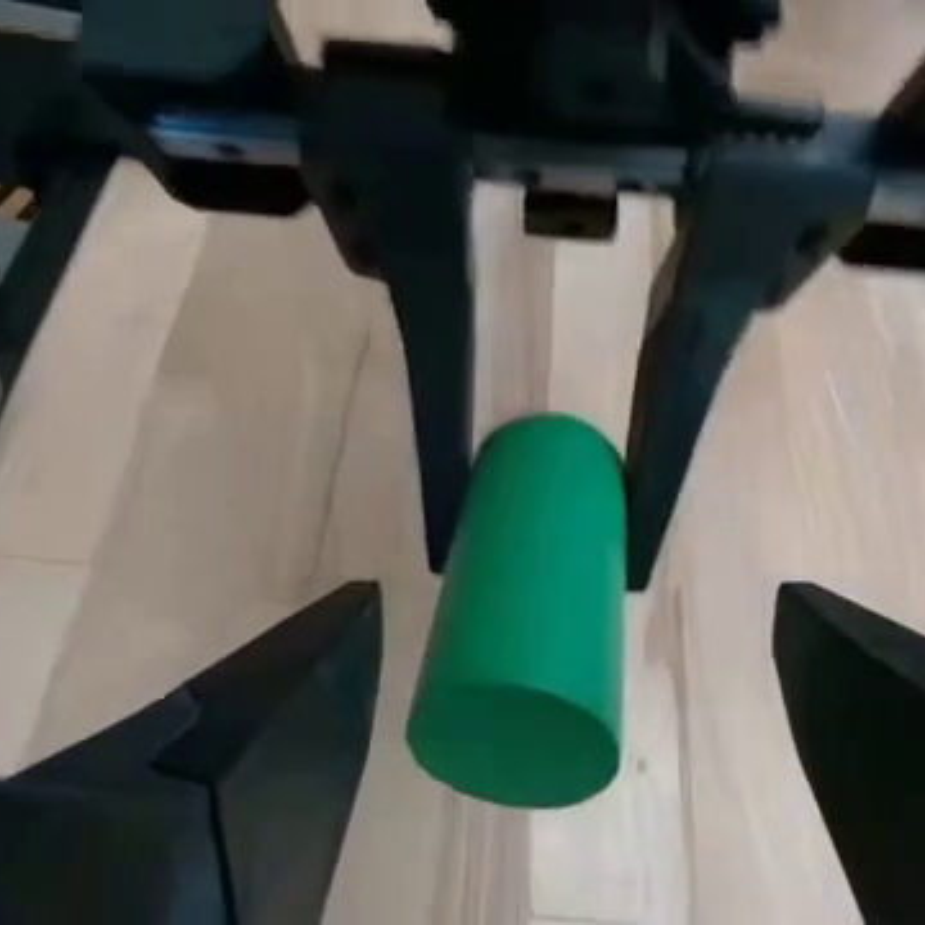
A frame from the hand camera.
(1) Find the distance between the green cylinder and the camera.
Solution: 109 mm
(2) How broad is the green cylinder?
Solution: 27 mm
